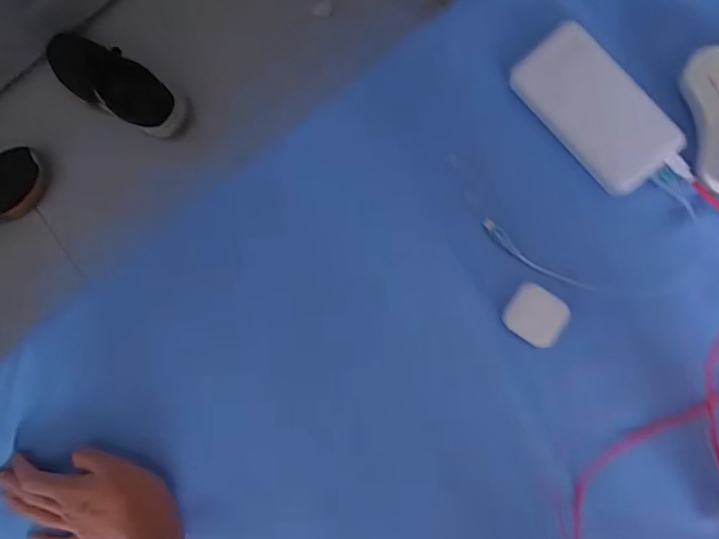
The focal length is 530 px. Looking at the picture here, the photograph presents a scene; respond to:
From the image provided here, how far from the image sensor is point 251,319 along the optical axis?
567mm

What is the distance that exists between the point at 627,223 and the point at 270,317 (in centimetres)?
35.1

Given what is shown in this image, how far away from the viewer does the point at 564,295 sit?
45.4 cm

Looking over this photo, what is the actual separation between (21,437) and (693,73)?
2.179ft

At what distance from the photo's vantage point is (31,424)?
1.619ft

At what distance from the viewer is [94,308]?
0.493 meters

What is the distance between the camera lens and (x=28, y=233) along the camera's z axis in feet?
3.166

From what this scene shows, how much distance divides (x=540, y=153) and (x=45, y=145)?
88.8cm

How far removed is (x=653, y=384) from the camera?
1.470 feet

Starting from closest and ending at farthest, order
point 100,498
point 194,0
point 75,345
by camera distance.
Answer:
point 100,498
point 75,345
point 194,0

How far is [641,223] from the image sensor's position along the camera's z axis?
0.451 meters

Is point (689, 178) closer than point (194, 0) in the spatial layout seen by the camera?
Yes

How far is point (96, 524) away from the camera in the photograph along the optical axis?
0.441m

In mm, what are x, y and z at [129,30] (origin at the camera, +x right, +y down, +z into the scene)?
(-388, -403, 884)

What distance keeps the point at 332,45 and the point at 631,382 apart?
0.646 m

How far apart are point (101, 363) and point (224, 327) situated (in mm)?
122

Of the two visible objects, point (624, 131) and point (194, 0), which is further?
point (194, 0)

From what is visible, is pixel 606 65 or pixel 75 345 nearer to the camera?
pixel 606 65

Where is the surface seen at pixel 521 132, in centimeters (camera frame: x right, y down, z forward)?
(14.0, -12.0, 47.1)

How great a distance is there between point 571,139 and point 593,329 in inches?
6.29

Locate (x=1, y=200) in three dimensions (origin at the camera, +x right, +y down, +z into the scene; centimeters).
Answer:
(-64.1, -12.3, 92.8)

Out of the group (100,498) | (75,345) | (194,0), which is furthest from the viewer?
(194,0)

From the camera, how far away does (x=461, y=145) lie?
1.570ft
